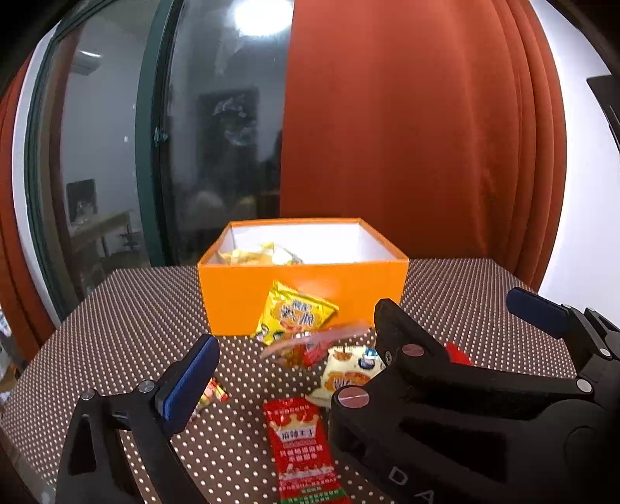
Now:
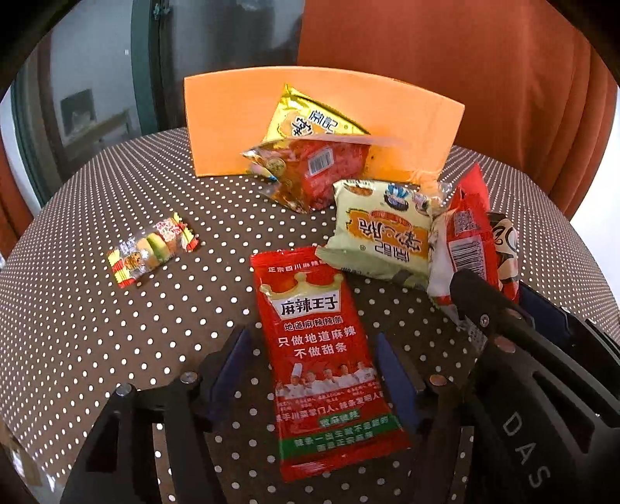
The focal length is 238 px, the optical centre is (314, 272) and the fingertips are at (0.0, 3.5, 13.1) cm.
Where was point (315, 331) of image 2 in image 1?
[300, 447]
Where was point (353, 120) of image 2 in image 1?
[323, 301]
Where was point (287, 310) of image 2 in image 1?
[285, 436]
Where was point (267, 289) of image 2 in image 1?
[274, 424]
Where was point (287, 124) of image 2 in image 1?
[277, 309]
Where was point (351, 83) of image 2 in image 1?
[319, 273]
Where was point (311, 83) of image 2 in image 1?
[292, 274]
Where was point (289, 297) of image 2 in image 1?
[286, 429]
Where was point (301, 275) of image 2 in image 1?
[293, 416]
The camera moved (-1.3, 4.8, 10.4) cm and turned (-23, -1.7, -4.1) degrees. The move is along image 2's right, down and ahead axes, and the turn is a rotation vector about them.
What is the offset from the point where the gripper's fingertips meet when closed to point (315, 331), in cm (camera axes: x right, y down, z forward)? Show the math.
Same point in image 1: (300, 447)
Lens distortion: too large to triangulate
Depth by eye: about 10.8 cm
Right of the camera = (x - centre x) * depth / focal length = (315 - 314) * 10.8 / 238 = 0.0 cm
Down from the camera = (y - centre y) * depth / focal length = (331 - 272) * 10.8 / 238 = 2.7 cm
Offset = (right, down, depth) - fingertips = (0.0, 2.7, 10.8) - (0.0, 3.5, 13.1) = (0.0, -0.8, -2.3) cm
Between the fingers? maybe
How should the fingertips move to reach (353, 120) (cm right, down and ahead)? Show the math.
Same point in image 1: (323, 301)
Lens distortion: too large to triangulate
Depth by eye: about 17.2 cm
Right of the camera: about 3.4 cm
Down from the camera: about -13.0 cm
Offset = (right, down, depth) - fingertips = (3.4, -13.0, 17.2) - (0.0, 3.5, 13.1) = (3.4, -16.5, 4.1) cm
Between the fingers? no
